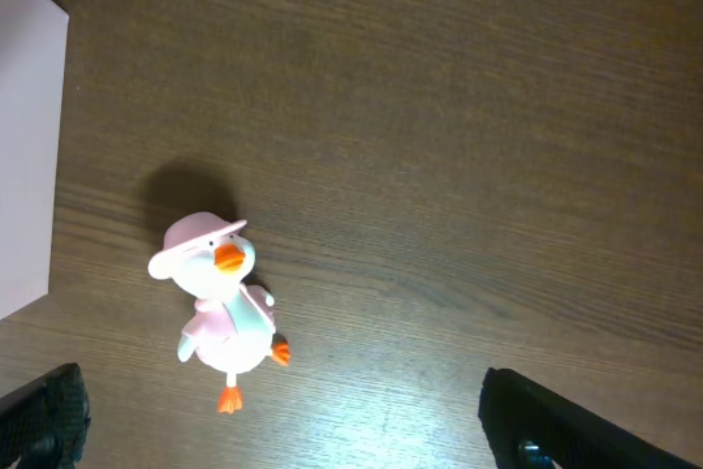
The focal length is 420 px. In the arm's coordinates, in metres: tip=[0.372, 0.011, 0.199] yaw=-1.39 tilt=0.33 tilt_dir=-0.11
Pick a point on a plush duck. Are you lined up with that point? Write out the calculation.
Plush duck: pixel (205, 258)
Where the gripper would land: (261, 250)
Offset right in the image ≈ -0.034 m
Offset up in the image ≈ 0.002 m
Image right, in the arm's axes = (cos(yaw), sin(yaw)) = (cos(-1.39), sin(-1.39)) = (0.180, -0.984)
Image up, in the arm's axes = (-sin(yaw), cos(yaw)) = (0.984, 0.180)
Move = offset right × image right + offset up × image up = -0.034 × (0.180, -0.984) + 0.002 × (0.984, 0.180) = (-0.004, 0.034) m
Target = tip + move = (0.372, 0.011) + (-0.004, 0.034) = (0.368, 0.045) m
Length of the move = √((-0.004)² + 0.034²) = 0.034 m
Lined up (within 0.02 m)? 0.034 ≥ 0.02, so no
